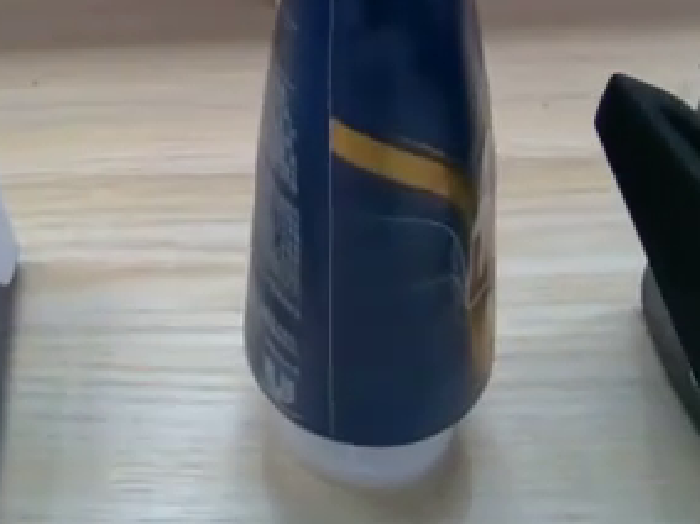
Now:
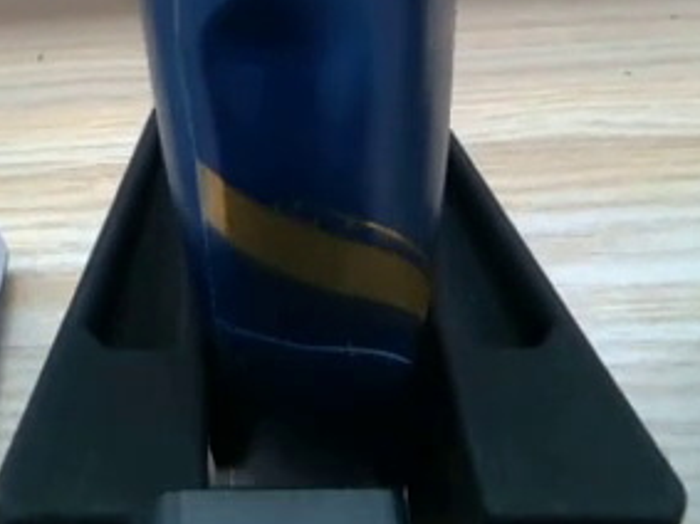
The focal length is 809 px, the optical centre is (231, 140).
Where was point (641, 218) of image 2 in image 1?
[548, 223]
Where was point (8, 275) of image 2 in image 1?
[18, 266]
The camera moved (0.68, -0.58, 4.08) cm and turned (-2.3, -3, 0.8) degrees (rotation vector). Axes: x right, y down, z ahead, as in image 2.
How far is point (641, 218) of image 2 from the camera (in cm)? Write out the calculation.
In image 1: (548, 223)
Lens distortion: small
Without the rotation = (548, 223) rotated by (2.3, 3, -0.8) degrees = (598, 187)
Shift in x = 598 − 641 = -43 px
Pixels from centre = 598 − 231 = 367 px
Depth = (focal length × move right − pixels from centre × move ahead) / shift = (809 × 0.68 − 367 × 4.08) / (-43) = (550.12 − 1497.36) / (-43) = -947.24 / (-43) = 22.0 cm
